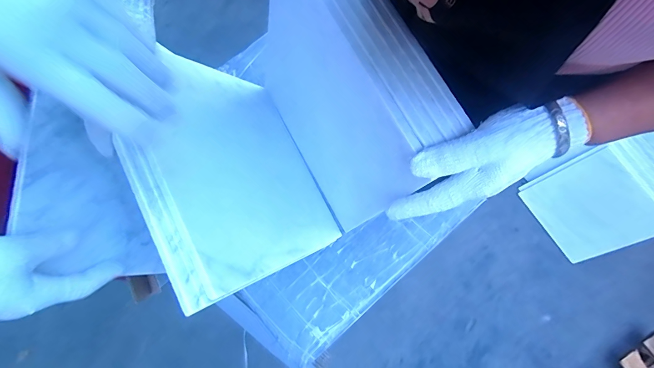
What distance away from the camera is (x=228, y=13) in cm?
145.4

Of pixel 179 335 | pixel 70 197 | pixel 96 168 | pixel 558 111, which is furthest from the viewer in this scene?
pixel 179 335

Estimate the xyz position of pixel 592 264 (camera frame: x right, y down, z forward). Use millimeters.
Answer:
(986, 298, 1254)

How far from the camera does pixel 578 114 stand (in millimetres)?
268

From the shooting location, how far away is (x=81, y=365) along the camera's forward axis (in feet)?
3.492

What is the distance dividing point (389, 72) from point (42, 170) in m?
0.335

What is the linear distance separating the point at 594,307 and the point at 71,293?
1565 mm

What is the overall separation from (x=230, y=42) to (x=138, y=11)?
1.287 meters

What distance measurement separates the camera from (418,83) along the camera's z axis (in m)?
0.316

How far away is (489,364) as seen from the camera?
1160mm

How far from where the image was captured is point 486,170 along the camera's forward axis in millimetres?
283

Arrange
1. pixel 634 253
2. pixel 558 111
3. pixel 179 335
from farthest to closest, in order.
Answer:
pixel 634 253, pixel 179 335, pixel 558 111

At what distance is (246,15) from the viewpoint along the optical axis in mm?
1498

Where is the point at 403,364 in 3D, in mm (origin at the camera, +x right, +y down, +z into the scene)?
(258, 609, 1144)

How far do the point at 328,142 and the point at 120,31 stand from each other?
0.291 m

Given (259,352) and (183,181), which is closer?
(183,181)

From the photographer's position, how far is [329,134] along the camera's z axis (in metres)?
0.466

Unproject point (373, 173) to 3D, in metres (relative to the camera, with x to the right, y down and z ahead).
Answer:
(0.056, -0.012, 0.405)

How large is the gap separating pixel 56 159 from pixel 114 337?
3.282 ft

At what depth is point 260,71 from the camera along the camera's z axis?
63.8cm

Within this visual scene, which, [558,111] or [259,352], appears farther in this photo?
[259,352]

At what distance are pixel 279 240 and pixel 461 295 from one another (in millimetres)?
998
